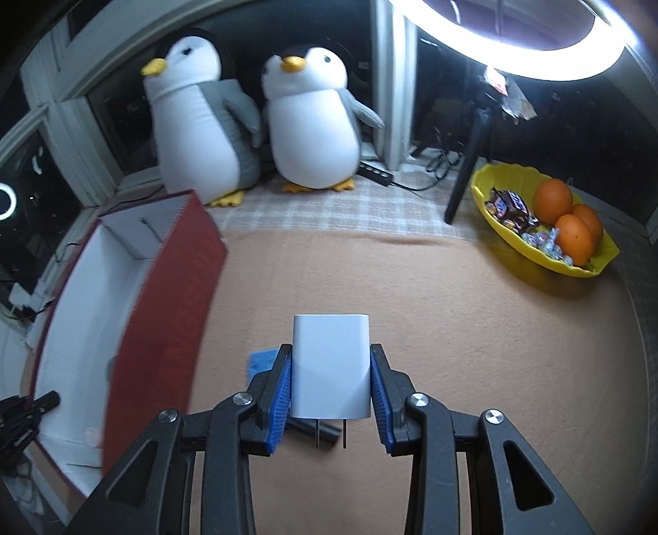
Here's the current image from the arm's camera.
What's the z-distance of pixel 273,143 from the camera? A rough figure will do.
30 cm
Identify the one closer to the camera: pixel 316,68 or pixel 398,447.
Pixel 398,447
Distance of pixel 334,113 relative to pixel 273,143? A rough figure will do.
9 cm
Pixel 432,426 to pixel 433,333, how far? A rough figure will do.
18 cm
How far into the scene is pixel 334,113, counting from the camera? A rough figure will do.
26 cm
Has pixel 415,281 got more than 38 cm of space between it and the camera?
No
